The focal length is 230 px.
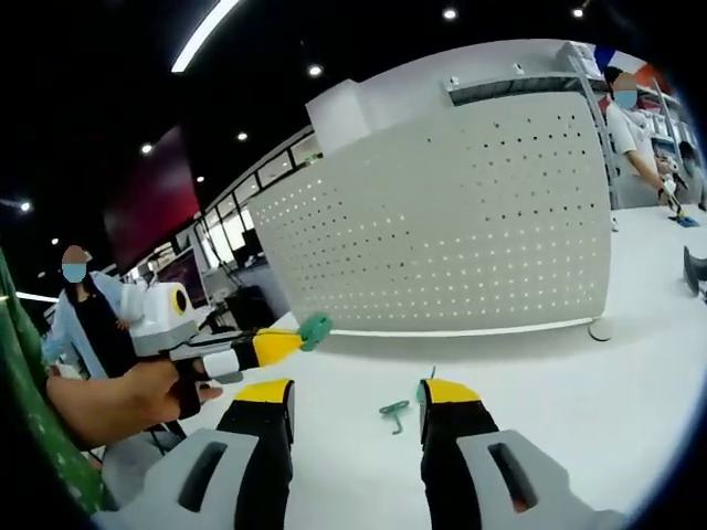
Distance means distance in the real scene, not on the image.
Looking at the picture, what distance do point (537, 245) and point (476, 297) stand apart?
0.438 feet

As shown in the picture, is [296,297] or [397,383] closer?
[397,383]

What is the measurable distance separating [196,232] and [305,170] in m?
6.88

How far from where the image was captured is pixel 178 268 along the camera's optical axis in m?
0.72

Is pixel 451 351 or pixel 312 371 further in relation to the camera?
pixel 312 371

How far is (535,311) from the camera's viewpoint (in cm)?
30.2

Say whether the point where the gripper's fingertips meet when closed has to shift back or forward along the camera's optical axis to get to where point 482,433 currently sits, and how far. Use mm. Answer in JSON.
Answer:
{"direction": "back", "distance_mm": 75}

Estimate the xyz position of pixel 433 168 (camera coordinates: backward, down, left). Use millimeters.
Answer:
(-298, -150, -109)

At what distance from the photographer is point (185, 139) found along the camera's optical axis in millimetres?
488

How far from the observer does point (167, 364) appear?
151 millimetres

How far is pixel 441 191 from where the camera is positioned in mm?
308

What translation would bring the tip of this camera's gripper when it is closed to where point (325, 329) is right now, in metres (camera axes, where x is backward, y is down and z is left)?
(-0.099, 0.001, 0.043)

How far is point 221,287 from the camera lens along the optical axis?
14.990 feet

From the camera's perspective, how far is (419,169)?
0.31 meters

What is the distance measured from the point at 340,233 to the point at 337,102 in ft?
8.89

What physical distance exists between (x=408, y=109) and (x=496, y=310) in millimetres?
2722

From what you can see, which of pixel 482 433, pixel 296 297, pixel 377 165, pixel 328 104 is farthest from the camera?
pixel 328 104

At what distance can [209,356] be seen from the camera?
0.17m

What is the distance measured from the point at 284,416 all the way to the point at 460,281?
1.124 ft

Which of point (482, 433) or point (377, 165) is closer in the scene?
point (482, 433)

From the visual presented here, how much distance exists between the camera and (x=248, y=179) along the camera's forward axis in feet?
14.52

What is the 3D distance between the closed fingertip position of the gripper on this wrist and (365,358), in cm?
32.4

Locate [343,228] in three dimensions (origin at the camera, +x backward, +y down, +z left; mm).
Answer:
(-418, -82, 25)

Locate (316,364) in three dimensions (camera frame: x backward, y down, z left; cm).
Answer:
(-45.9, 19.2, 8.5)

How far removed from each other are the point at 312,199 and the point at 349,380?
0.34 meters

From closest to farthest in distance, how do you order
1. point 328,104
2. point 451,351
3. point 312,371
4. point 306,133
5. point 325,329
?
point 325,329
point 451,351
point 312,371
point 328,104
point 306,133

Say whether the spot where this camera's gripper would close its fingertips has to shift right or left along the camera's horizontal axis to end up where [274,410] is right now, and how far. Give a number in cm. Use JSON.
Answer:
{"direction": "left", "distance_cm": 4.3}
